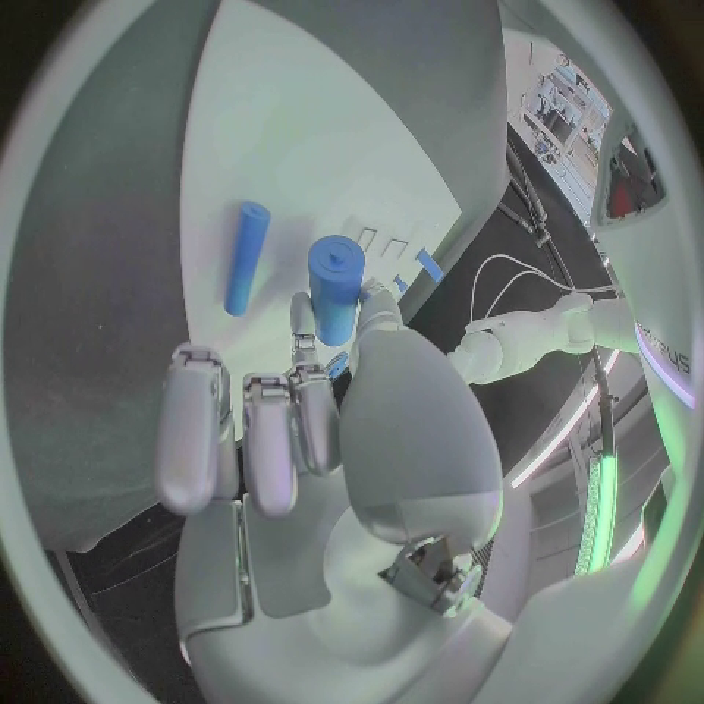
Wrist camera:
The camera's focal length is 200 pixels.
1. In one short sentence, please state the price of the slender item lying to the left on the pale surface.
The price cannot be determined from the photograph.
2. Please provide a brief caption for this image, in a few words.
Robotic hand reaching towards blue objects
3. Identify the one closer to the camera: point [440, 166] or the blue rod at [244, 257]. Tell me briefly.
The blue rod at [244, 257] is closer to the camera.
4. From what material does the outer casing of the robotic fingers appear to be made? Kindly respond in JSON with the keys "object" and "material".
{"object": "outer casing of the robotic fingers", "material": "smooth, hard material, possibly plastic or metal"}
